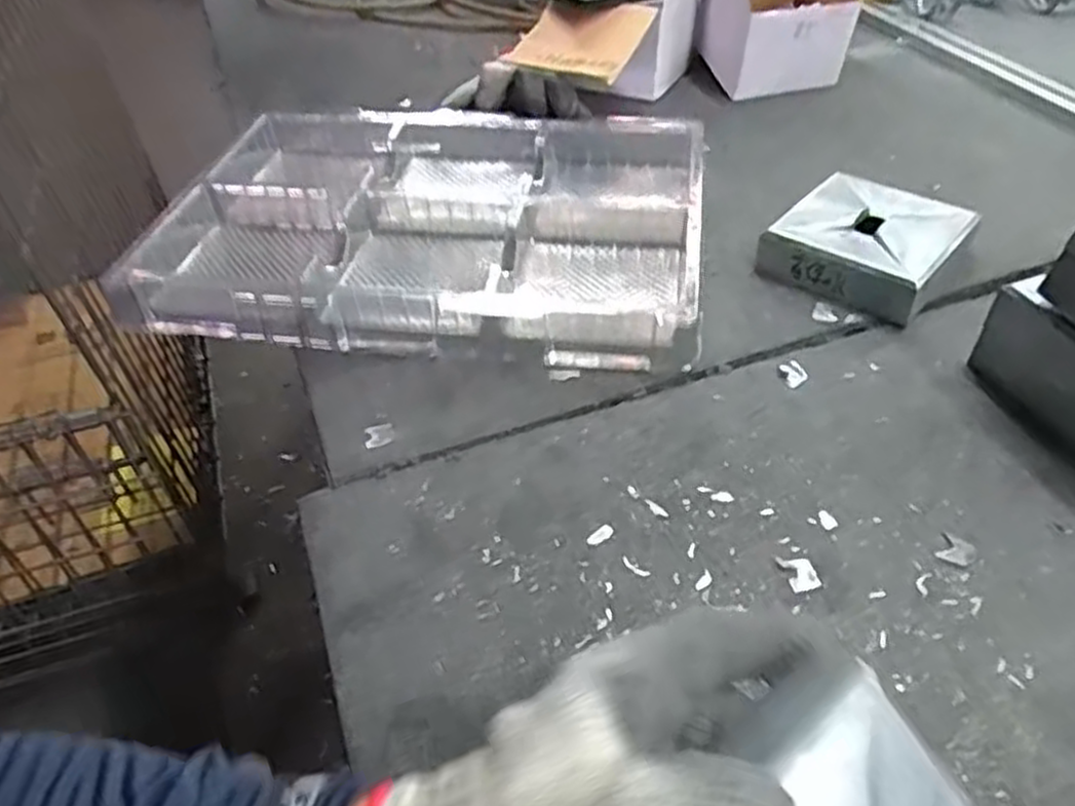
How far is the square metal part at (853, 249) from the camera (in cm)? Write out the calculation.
Endpoints: (769, 226), (943, 289)
Actual size ~ 15.1 cm
Size in the image = sqrt((943 - 769)**2 + (289 - 226)**2) = 185 px
Focal length ~ 800 px
Distance = focal length * actual size / size in the image = 800 * 15.1 / 185 = 65.3 cm
